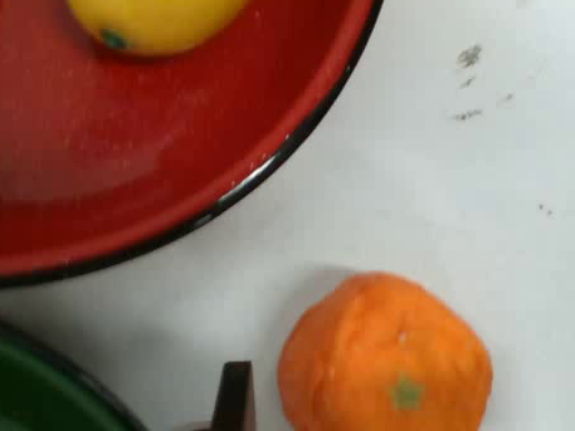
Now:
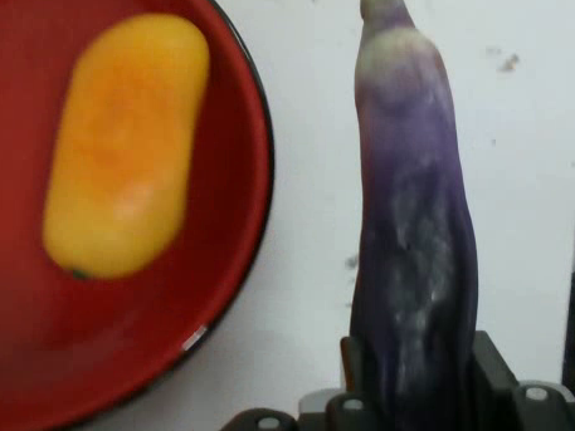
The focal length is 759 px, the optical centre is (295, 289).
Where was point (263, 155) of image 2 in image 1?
out of view
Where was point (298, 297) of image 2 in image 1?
[390, 102]
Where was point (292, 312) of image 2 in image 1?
[381, 122]
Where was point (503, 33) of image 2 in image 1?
out of view
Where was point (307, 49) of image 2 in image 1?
out of view
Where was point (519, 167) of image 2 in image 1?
out of view
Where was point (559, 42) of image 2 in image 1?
out of view
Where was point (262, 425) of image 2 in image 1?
on the gripper
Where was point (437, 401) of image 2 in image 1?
out of view
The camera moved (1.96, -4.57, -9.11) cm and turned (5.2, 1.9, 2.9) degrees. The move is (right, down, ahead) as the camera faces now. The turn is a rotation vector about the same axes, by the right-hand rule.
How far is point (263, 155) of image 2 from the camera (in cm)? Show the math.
Match in image 1: out of view, so can't triangulate
Depth ≈ 31.4 cm
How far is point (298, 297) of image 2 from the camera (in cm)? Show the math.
Match in image 1: (390, 102)
Lens distortion: small
Corrected for the turn = (390, 102) rotated by (-5.2, -1.9, -2.9) degrees = (355, 170)
Disparity in y = 170 - 297 = -127 px
Pixels from centre = 170 - 289 = -119 px
Depth = (focal length · move down - pixels from centre · move ahead) / disparity = (759 · (-4.57) - (-119) · (-9.11)) / (-127) = (-3468.63 - 1084.09) / (-127) = -4552.72 / (-127) = 35.8 cm
